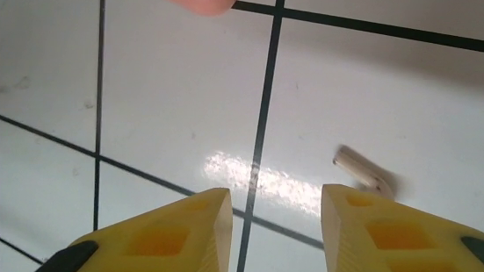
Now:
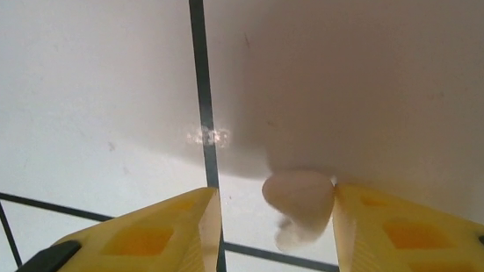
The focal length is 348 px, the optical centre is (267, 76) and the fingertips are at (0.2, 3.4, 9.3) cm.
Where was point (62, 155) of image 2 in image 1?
[157, 136]
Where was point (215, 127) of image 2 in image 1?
[265, 134]
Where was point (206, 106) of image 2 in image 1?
[263, 120]
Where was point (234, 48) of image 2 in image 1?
[288, 89]
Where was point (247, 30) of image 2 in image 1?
[298, 80]
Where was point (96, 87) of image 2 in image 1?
[195, 95]
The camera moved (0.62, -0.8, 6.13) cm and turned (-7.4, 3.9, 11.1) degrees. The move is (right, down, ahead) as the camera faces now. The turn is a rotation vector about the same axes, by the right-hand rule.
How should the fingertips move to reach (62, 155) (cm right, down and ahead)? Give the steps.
In image 1: (157, 136)
Lens distortion: small
Corrected for the turn = (157, 136) rotated by (7.4, -3.9, -11.1) degrees = (142, 114)
Parallax in x = 142 − 62 = 80 px
Pixels from centre = 142 − 267 = -125 px
Depth = (focal length × move right − pixels from centre × move ahead) ÷ parallax = (348 × 0.62 − (-125) × 6.13) ÷ 80 = (215.76 − (-766.25)) ÷ 80 = 982.01 ÷ 80 = 12.3 cm
Right of the camera = (x − centre x) × depth ÷ focal length = (62 − 267) × 12.3 ÷ 348 = -7.2 cm
Down from the camera = (y − centre y) × depth ÷ focal length = (155 − 76) × 12.3 ÷ 348 = 2.8 cm
Offset = (right, down, depth) − fingertips = (-7.2, 2.8, 12.3) − (0.2, 3.4, 9.3) = (-7.4, -0.6, 3.0) cm
Would the fingertips close on that exact spot? no
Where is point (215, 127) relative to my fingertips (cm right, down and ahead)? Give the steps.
In image 1: (265, 134)
Lens distortion: small
Corrected for the turn = (265, 134) rotated by (7.4, -3.9, -11.1) degrees = (248, 90)
Parallax in y = 90 − 127 = -37 px
Pixels from centre = 90 − 76 = 14 px
Depth = (focal length × move down − pixels from centre × move ahead) ÷ parallax = (348 × (-0.8) − 14 × 6.13) ÷ (-37) = (-278.4 − 85.82) ÷ (-37) = -364.22 ÷ (-37) = 9.8 cm
Right of the camera = (x − centre x) × depth ÷ focal length = (215 − 267) × 9.8 ÷ 348 = -1.5 cm
Down from the camera = (y − centre y) × depth ÷ focal length = (127 − 76) × 9.8 ÷ 348 = 1.4 cm
Offset = (right, down, depth) − fingertips = (-1.5, 1.4, 9.8) − (0.2, 3.4, 9.3) = (-1.7, -2.0, 0.5) cm
Would the fingertips close on that exact spot? maybe
